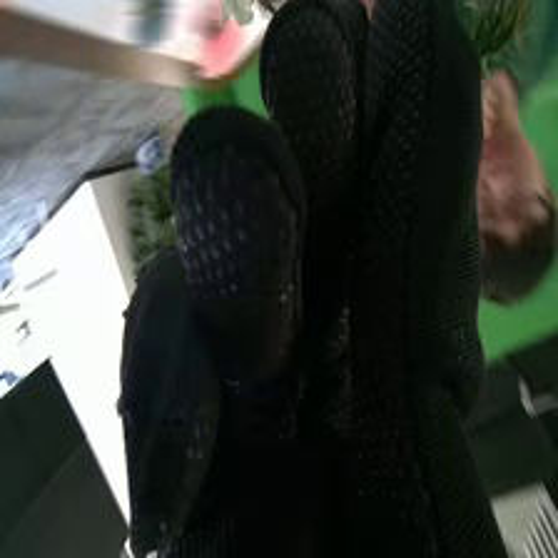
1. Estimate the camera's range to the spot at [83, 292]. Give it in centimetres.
Approx. 239.0 centimetres.
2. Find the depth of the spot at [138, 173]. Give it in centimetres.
Approx. 248.9 centimetres.
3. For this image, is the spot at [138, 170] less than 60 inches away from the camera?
No.
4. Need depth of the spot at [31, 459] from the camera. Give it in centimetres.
Approx. 67.8 centimetres.
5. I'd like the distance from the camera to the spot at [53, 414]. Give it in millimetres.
Approx. 728 millimetres.
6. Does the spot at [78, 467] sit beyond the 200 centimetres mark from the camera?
No.
